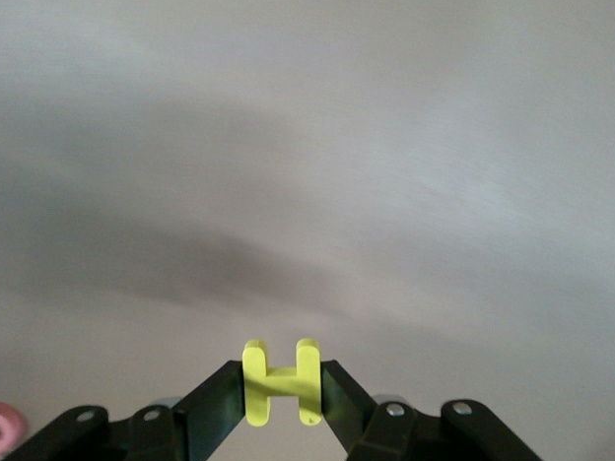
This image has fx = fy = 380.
Which object has the greater depth, pixel (201, 447) or pixel (416, 237)? -> Pixel (416, 237) is the farther one.
I want to know how far pixel (550, 370) is from the camera. -> Approximately 25.6 cm.
Find the depth of pixel (44, 384). -> 24.7 cm.
Say how far pixel (324, 244) is from pixel (76, 12). -> I'd say 18.7 cm.
What distance separates pixel (76, 12) from the camera? -> Roughly 20.3 cm.
Depth to pixel (324, 244), please. -> Pixel (324, 244) sits about 23.4 cm away.
